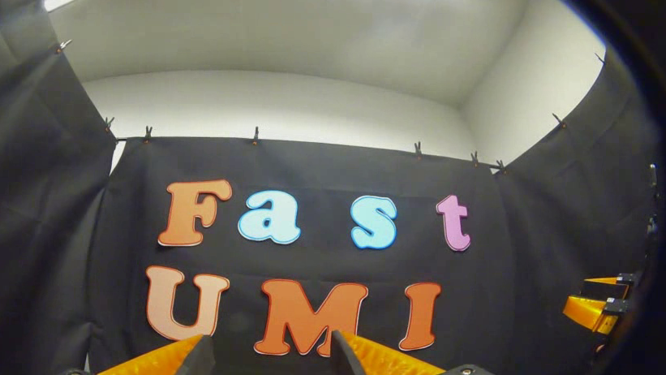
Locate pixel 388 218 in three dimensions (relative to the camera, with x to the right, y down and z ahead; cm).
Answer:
(20.1, 12.0, 88.6)

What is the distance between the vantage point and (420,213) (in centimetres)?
91.1

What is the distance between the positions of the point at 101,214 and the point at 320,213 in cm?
80.5

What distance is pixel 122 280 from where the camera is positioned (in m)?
0.596

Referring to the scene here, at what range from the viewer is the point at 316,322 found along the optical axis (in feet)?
2.211

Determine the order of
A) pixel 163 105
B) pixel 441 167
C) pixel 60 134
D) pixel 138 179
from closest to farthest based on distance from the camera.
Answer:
pixel 60 134 < pixel 138 179 < pixel 441 167 < pixel 163 105

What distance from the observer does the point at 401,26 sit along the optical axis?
1485 millimetres

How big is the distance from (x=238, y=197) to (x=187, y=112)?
1.162 meters

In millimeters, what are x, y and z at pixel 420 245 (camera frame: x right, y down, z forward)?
(315, 219, 843)

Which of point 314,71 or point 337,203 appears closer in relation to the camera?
point 337,203

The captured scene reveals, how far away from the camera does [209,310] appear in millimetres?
622

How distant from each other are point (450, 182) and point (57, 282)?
1.517m

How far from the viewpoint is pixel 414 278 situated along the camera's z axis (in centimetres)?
78.4

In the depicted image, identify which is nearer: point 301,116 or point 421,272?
point 421,272

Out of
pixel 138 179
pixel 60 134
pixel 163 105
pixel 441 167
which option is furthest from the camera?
pixel 163 105

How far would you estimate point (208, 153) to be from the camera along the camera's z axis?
88.2 centimetres

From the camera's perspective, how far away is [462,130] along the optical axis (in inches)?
76.23

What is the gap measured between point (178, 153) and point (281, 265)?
0.620 meters

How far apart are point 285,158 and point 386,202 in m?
0.413

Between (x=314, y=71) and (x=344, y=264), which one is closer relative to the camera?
(x=344, y=264)

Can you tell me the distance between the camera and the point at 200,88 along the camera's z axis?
163.4 centimetres

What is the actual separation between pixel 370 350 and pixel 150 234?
0.859 metres

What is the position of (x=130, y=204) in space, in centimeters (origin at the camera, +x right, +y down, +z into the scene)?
(-71.5, 5.8, 70.5)
